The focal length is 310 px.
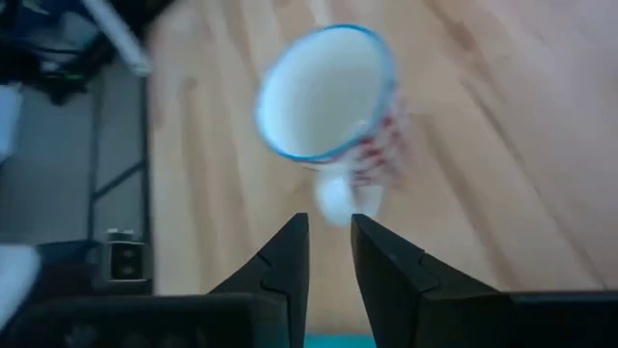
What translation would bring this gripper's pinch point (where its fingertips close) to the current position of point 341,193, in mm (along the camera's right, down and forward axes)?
(7, -8, 54)

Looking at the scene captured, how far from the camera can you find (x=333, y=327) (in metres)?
0.24

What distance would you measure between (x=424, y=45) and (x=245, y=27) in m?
0.24

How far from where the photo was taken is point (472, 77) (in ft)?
0.79

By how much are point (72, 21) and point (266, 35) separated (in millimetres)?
483

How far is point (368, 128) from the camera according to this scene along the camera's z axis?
0.16 m

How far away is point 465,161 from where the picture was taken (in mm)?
226

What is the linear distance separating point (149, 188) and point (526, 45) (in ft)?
1.38

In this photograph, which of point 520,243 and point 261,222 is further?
point 261,222

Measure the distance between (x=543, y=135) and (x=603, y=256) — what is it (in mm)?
79

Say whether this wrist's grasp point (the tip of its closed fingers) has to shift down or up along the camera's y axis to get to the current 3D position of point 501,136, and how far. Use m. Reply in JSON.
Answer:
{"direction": "up", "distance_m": 0.044}

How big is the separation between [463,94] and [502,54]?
4.0 cm

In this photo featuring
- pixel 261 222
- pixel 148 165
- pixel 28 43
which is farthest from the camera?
pixel 28 43

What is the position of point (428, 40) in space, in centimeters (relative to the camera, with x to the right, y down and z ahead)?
(10.4, -11.4, 27.1)

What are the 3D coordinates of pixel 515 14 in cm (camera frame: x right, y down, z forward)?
(16.0, -12.2, 24.0)

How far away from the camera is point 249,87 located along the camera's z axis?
368 mm

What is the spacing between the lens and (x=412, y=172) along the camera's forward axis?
0.799 feet

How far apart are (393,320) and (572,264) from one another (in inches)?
6.78

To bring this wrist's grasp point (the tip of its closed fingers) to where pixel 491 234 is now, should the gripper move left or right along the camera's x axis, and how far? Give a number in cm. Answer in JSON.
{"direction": "right", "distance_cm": 11.0}

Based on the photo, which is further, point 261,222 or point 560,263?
point 261,222

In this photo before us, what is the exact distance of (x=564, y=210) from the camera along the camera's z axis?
190 millimetres

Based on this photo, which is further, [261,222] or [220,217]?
[220,217]

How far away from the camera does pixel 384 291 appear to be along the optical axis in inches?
3.08

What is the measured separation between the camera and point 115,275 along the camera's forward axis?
0.31 m

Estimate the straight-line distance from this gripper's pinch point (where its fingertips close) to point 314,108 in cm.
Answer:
10.3

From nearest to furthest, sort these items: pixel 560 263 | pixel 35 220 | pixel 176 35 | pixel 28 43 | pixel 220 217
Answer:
pixel 560 263
pixel 220 217
pixel 176 35
pixel 28 43
pixel 35 220

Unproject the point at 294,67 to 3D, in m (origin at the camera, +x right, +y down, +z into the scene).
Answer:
(-0.008, -0.066, 0.196)
